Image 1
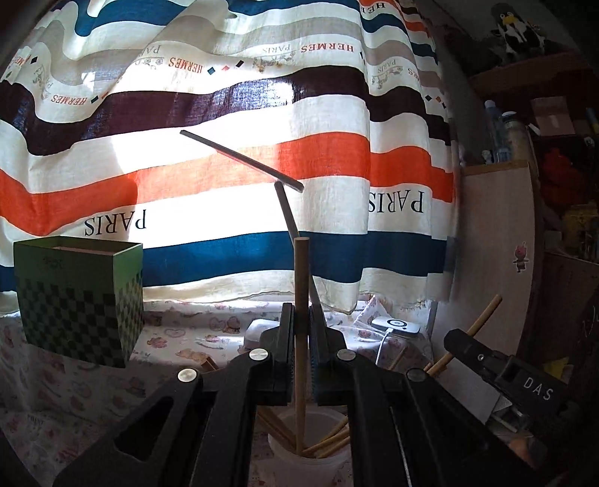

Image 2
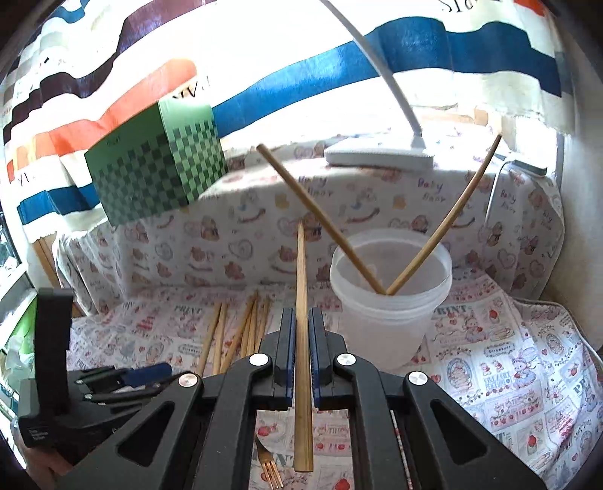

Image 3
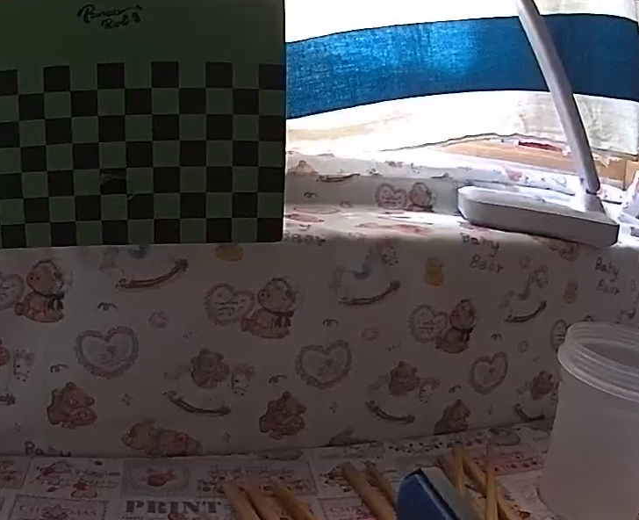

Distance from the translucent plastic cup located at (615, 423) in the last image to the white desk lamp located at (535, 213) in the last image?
~17.0 centimeters.
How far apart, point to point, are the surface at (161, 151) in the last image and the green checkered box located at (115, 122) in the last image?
~2.7 centimeters.
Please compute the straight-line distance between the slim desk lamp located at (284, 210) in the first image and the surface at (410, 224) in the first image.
~18.9 centimeters.
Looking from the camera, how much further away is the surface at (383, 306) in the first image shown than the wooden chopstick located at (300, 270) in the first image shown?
~39.1 centimeters.
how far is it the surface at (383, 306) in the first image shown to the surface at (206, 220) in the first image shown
~41.4 centimeters.
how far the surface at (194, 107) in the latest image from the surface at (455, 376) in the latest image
~24.9 centimeters.
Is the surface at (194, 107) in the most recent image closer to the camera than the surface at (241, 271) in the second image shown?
Yes.
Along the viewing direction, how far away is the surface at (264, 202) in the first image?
~35.7 centimeters.
